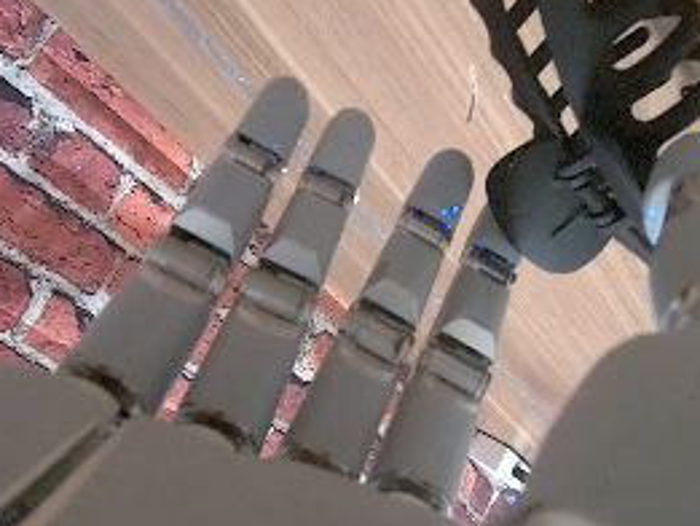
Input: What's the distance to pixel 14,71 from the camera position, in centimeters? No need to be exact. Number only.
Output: 60
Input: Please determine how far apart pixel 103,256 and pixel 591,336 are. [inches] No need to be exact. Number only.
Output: 19
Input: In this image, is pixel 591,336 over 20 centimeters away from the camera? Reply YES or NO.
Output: YES
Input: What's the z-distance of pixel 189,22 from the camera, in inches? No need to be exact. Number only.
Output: 15
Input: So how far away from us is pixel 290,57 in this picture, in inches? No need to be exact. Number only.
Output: 13
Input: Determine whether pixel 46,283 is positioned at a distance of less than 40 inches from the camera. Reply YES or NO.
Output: YES
